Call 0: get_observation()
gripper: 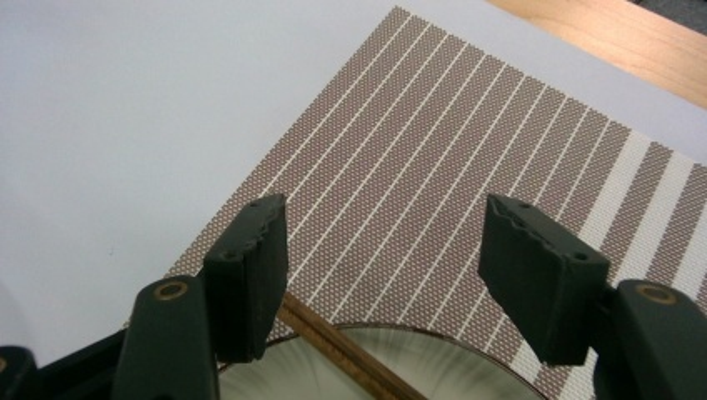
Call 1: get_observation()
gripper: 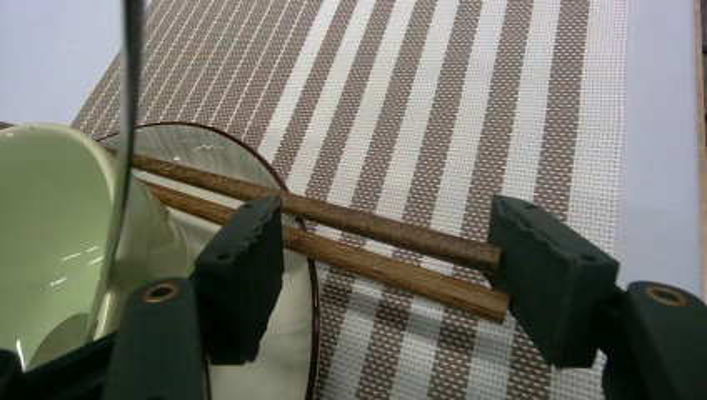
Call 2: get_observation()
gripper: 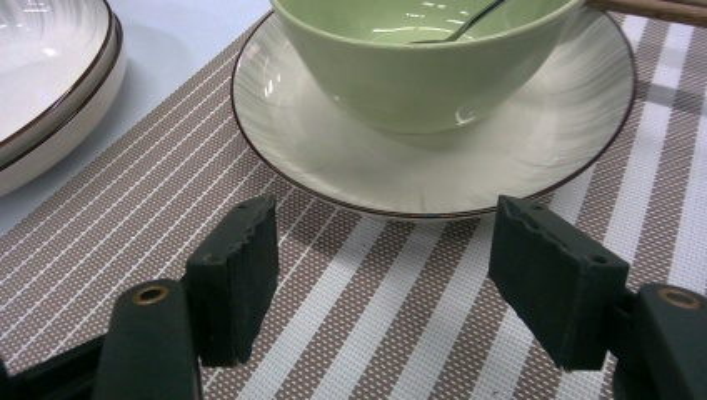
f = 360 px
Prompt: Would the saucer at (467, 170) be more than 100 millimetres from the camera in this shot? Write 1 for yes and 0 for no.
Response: 1

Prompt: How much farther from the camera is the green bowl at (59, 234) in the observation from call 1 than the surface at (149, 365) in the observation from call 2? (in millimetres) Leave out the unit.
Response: 91

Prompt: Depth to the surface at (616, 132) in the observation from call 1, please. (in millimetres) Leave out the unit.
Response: 132

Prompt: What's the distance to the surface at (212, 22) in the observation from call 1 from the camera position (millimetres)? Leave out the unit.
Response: 236

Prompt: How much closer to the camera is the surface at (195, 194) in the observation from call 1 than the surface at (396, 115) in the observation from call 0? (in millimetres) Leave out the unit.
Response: 40

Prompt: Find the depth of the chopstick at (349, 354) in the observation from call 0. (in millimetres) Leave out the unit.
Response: 124

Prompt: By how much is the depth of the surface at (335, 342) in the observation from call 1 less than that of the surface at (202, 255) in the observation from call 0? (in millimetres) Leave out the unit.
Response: 42

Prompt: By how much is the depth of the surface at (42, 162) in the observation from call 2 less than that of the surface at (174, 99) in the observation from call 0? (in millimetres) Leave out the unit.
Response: 29

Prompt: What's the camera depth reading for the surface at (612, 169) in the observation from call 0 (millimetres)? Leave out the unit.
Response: 187

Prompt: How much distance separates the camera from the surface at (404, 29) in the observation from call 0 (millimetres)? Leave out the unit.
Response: 216

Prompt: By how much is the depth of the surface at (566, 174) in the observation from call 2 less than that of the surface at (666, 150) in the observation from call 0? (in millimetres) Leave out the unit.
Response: 62

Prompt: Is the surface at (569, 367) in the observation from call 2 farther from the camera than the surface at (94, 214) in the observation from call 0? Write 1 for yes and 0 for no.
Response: 0

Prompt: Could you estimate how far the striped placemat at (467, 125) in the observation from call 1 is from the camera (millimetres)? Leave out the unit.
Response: 151

